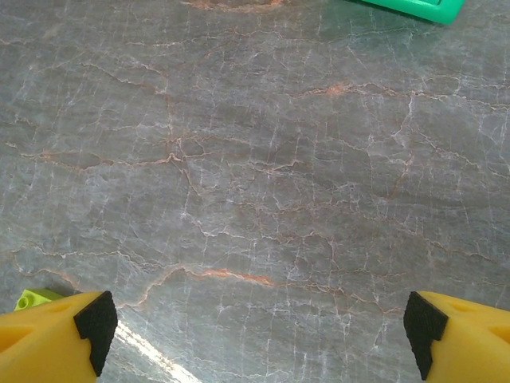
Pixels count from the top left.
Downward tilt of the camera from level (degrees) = 73
